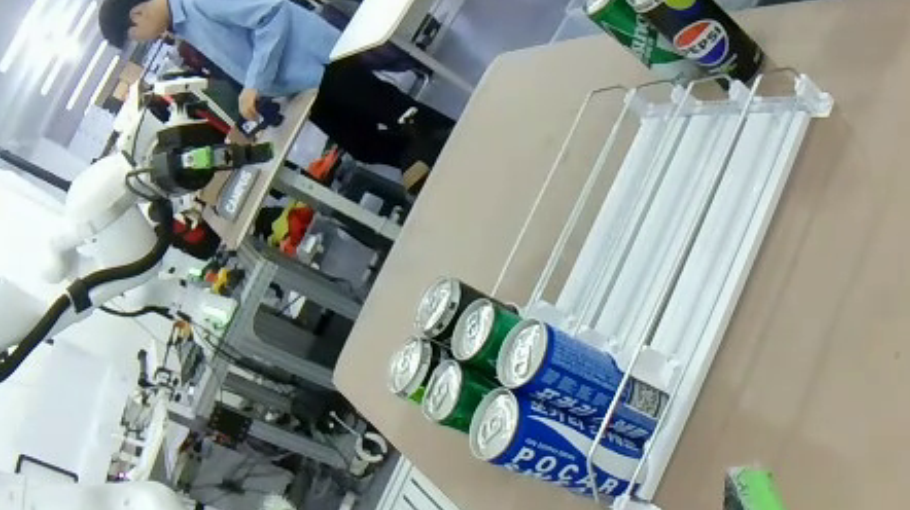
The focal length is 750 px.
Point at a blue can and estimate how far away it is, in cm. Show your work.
Pixel: (548, 367)
Edge pixels: (566, 413), (596, 348)
Size in the image = sqrt((596 - 566)**2 + (413 - 348)**2) = 72 px
True size ~ 5.2 cm
Distance from the camera = focal length * true size / size in the image = 750 * 5.2 / 72 = 54.2 cm
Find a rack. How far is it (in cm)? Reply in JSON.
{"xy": [643, 274], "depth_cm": 67.1}
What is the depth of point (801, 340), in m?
0.52
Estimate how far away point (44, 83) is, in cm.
466.7
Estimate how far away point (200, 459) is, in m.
3.17
